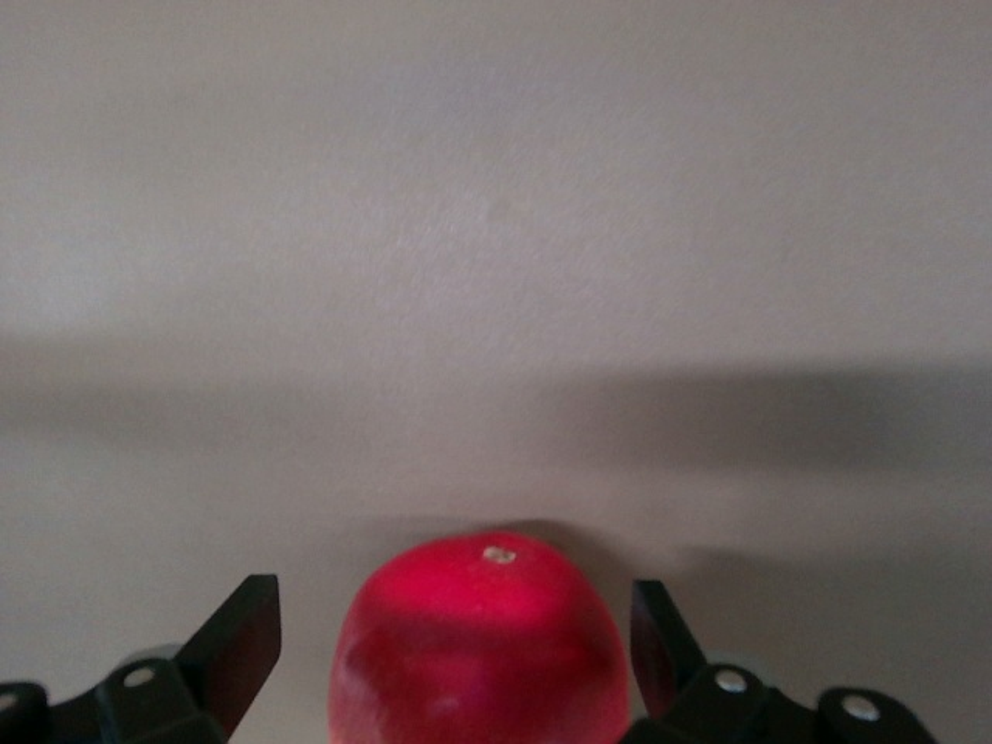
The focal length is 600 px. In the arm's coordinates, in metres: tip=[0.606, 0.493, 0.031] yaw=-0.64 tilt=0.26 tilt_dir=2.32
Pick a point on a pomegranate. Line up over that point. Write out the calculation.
Pomegranate: at (479, 639)
Spot straight below the gripper: (460, 592)
Offset right in the picture ~ 0.012 m
Offset up in the picture ~ -0.001 m
Picture right, in the arm's axes = (cos(yaw), sin(yaw)) = (cos(-0.64), sin(-0.64)) = (0.802, -0.597)
Picture up, in the arm's axes = (-sin(yaw), cos(yaw)) = (0.597, 0.802)
Move = offset right * picture right + offset up * picture up = 0.012 * (0.802, -0.597) + (-0.001) * (0.597, 0.802) = (0.009, -0.008) m
New position = tip + move = (0.606, 0.493) + (0.009, -0.008) = (0.615, 0.485) m
Length of the move = sqrt(0.009**2 + (-0.008)**2) = 0.012 m
Lined up to begin with (within 0.02 m)? 0.012 < 0.02, so yes
